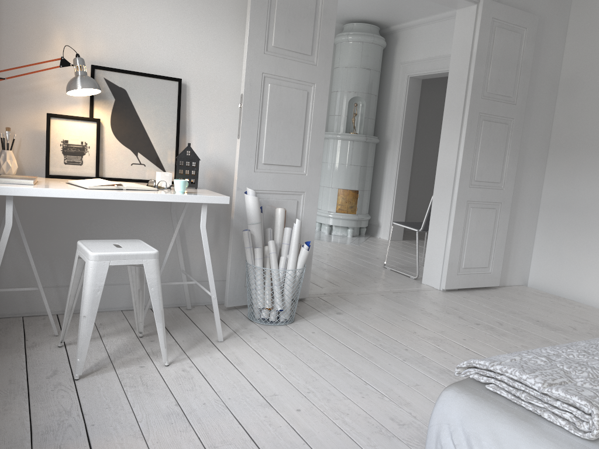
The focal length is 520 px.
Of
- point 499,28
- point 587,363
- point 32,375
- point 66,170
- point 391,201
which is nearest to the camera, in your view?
point 587,363

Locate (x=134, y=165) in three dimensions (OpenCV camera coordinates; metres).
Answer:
(-0.93, -0.33, 2.94)

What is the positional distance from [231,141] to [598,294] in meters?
3.31

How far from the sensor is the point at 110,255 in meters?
2.21

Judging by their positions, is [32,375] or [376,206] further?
[376,206]

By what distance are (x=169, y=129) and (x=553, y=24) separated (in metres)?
3.55

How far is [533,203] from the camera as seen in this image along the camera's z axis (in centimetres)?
478

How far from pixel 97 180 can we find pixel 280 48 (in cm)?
141

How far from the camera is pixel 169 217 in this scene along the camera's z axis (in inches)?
124

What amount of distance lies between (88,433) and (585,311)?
381cm

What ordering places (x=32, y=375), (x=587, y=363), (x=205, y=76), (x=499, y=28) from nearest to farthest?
(x=587, y=363)
(x=32, y=375)
(x=205, y=76)
(x=499, y=28)

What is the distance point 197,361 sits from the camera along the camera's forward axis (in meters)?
2.47

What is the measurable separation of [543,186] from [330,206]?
2732 mm

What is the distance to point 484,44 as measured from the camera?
161 inches

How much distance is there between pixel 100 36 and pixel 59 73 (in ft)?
0.97

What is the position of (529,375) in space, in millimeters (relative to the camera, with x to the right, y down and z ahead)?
(496, 331, 1121)

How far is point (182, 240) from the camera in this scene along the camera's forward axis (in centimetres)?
322

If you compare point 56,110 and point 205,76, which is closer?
point 56,110

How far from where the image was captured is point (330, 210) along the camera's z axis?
6.80 m

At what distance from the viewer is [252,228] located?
10.3ft

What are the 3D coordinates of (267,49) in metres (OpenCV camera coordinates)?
(-0.19, -1.06, 3.16)

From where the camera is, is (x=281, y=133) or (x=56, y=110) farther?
(x=281, y=133)

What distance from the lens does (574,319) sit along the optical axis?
386 centimetres
